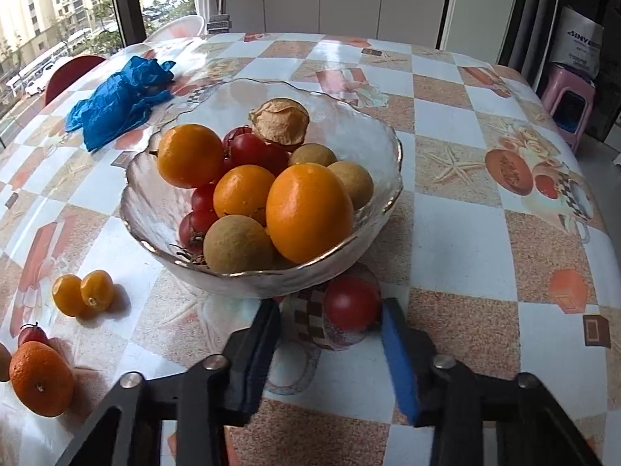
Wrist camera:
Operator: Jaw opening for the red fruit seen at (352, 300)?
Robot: I'd say 2.3 centimetres.
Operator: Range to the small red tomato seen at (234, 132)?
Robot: Approximately 14.5 centimetres.
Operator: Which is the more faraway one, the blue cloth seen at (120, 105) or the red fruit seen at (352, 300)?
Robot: The blue cloth, by depth.
